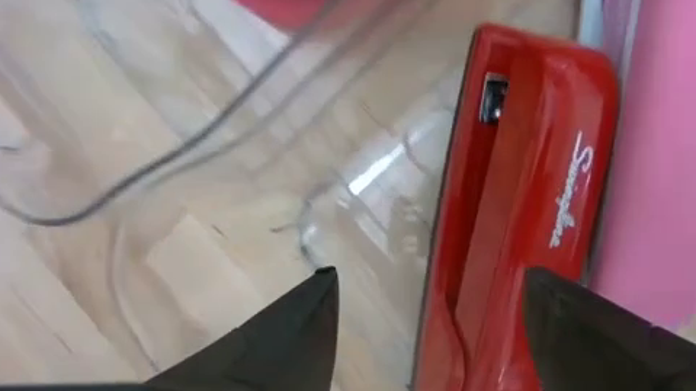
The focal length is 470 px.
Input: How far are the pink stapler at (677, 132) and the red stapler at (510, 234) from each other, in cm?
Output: 5.7 cm.
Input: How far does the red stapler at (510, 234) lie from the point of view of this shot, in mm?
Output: 150 mm.
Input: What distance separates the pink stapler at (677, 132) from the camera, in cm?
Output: 13.0 cm.
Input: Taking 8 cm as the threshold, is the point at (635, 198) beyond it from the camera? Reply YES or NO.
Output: YES.
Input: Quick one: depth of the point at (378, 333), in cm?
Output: 23.4 cm.
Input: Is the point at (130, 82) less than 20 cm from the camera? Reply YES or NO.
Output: NO.
